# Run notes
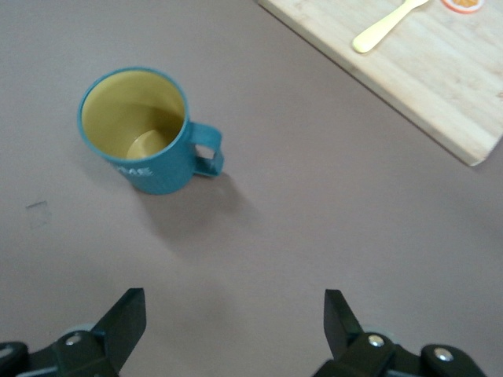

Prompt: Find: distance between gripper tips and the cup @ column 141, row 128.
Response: 0.225 m

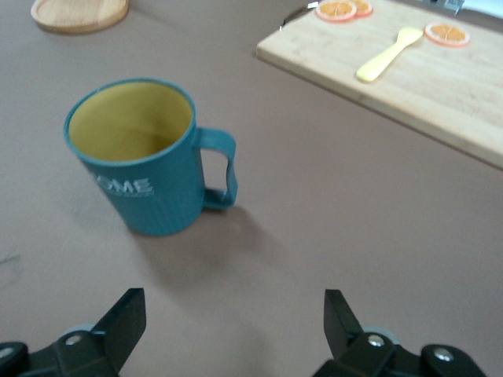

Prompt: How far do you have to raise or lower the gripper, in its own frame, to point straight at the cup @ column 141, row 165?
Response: up 0.076 m

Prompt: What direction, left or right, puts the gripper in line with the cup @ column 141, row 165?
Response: left

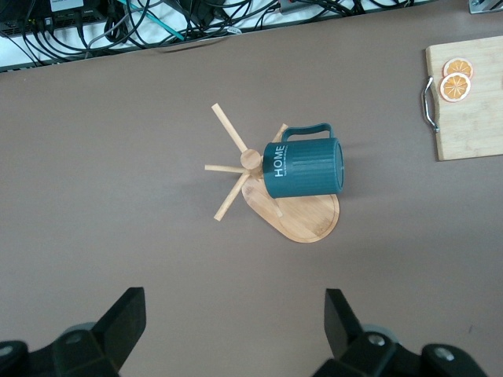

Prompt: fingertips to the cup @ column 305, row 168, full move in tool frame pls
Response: right 0.076 m, up 0.072 m and forward 0.236 m

